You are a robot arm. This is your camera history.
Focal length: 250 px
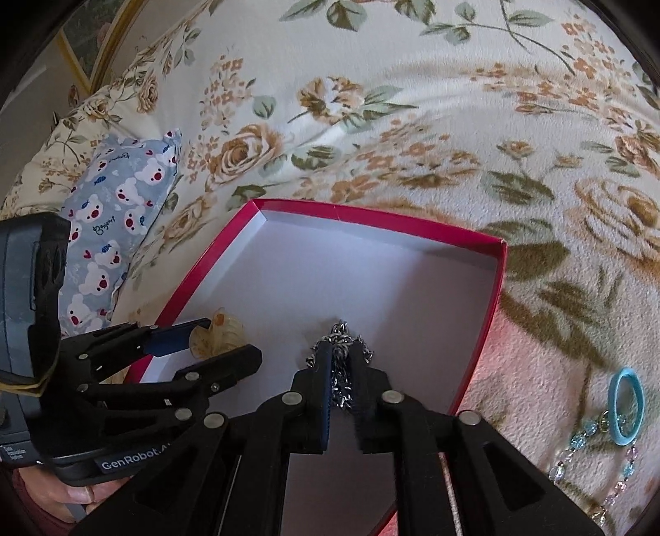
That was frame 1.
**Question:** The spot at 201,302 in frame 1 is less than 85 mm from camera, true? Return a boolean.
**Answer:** false

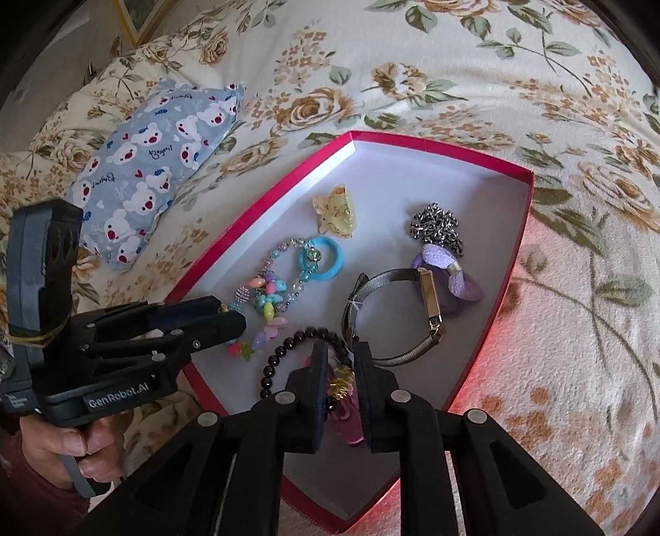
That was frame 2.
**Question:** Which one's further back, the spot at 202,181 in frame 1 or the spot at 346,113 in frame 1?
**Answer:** Of the spot at 202,181 in frame 1 and the spot at 346,113 in frame 1, the camera is farther from the spot at 202,181 in frame 1.

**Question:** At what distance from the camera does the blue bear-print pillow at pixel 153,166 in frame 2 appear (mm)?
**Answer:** From the look of it, the blue bear-print pillow at pixel 153,166 in frame 2 is 395 mm from the camera.

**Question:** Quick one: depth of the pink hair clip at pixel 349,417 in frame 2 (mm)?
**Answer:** From the lens, the pink hair clip at pixel 349,417 in frame 2 is about 112 mm away.

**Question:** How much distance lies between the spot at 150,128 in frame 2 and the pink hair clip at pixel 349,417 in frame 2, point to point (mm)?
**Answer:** The spot at 150,128 in frame 2 and the pink hair clip at pixel 349,417 in frame 2 are 647 mm apart.

